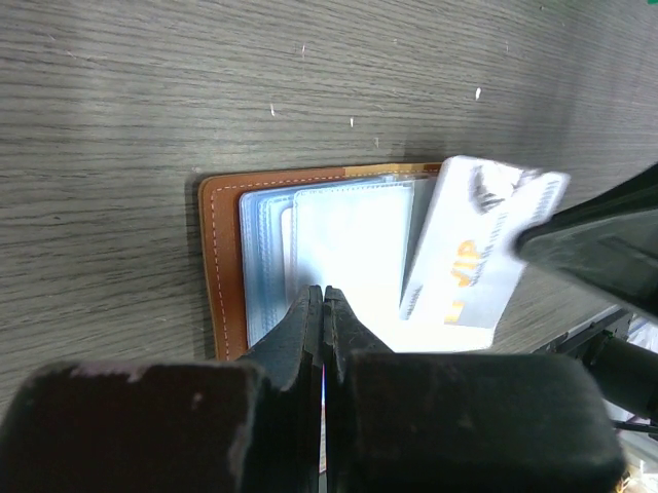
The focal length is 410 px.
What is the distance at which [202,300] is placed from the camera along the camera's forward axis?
13.7 centimetres

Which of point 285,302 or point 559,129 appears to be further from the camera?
point 559,129

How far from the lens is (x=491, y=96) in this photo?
0.203m

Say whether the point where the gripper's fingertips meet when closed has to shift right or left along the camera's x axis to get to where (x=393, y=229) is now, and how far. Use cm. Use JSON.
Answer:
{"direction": "right", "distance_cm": 3.0}

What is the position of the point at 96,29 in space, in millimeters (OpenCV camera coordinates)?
(-58, -54, 99)

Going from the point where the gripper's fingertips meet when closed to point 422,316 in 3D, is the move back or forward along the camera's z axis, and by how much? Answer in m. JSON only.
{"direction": "forward", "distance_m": 0.047}

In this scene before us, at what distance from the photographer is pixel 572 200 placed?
299mm

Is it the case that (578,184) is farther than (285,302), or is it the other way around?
(578,184)

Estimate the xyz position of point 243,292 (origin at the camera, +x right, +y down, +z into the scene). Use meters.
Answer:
(-0.030, 0.015, 0.139)

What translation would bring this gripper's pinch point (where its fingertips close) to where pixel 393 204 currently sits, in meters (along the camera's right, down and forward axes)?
(0.030, -0.037, 0.021)

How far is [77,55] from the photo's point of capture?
9.8 centimetres

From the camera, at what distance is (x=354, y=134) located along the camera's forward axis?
0.157 meters

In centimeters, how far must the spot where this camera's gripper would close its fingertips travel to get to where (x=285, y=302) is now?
1.4

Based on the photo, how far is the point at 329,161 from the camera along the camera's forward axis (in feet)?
0.503

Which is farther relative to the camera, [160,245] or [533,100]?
[533,100]

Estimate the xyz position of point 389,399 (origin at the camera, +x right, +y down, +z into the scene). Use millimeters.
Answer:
(5, 12, 32)

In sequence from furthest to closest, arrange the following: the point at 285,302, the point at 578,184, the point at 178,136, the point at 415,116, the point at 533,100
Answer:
the point at 578,184, the point at 533,100, the point at 415,116, the point at 285,302, the point at 178,136

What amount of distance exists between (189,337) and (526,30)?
8.60 inches

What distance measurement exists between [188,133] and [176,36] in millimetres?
26

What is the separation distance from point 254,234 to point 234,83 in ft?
0.156

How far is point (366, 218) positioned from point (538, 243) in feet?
0.255

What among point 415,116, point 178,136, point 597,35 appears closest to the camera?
point 178,136

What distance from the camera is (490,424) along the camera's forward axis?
3.1 cm

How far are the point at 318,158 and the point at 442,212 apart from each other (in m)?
0.061

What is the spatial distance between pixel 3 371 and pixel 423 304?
0.158 metres

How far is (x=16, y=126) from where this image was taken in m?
0.095

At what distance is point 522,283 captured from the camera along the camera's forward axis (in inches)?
11.31
